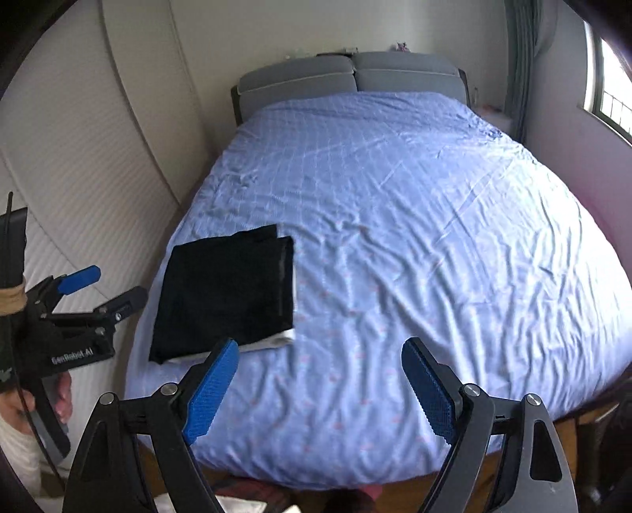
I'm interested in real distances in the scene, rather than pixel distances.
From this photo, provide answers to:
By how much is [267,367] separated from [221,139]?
2.23m

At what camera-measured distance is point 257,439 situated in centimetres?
34.7

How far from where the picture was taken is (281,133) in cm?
110.3

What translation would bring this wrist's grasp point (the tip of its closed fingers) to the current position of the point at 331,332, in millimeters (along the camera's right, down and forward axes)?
(23, 75, 313)

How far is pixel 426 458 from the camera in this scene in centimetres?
29.8

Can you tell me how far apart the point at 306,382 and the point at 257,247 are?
10.88 inches

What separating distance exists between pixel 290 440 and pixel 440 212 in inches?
24.82

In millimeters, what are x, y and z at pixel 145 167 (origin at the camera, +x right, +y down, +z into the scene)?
(-1070, -647, 1109)

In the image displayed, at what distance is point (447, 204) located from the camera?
1.942 feet

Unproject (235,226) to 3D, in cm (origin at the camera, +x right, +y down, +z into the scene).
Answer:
(-24.7, -13.5, 68.0)

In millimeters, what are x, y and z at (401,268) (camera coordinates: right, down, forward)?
(175, -7, 493)

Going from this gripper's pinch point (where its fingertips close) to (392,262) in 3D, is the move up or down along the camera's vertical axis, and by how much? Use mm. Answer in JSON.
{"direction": "up", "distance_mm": 58}

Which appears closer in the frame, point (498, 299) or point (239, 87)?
point (498, 299)

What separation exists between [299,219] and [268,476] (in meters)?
0.61

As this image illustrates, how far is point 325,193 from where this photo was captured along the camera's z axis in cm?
69.2

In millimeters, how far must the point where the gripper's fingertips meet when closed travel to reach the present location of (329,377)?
301

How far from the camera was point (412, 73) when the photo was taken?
3.975ft

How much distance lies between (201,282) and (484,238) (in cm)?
67.0

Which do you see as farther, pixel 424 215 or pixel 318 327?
pixel 424 215

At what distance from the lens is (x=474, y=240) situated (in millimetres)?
502

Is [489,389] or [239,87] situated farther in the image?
[239,87]

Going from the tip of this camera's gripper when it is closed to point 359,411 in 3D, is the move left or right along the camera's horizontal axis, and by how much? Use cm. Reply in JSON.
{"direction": "right", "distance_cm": 6.6}

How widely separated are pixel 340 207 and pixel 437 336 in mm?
415

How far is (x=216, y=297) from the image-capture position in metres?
0.44

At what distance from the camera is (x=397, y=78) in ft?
4.08

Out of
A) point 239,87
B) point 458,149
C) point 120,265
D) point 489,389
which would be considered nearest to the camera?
point 489,389

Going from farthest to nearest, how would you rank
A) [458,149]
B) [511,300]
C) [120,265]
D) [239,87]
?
[239,87]
[120,265]
[458,149]
[511,300]
